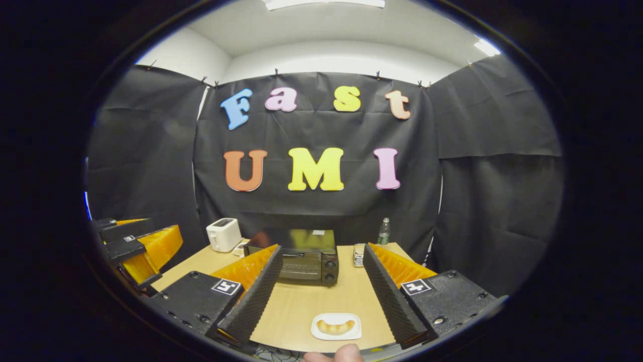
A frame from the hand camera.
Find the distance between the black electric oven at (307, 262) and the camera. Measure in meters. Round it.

Somewhere near 0.50m.

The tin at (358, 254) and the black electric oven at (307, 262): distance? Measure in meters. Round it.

I'd say 0.30m.

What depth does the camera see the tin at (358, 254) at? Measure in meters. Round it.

Close to 0.68m.

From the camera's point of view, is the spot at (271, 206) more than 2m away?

no

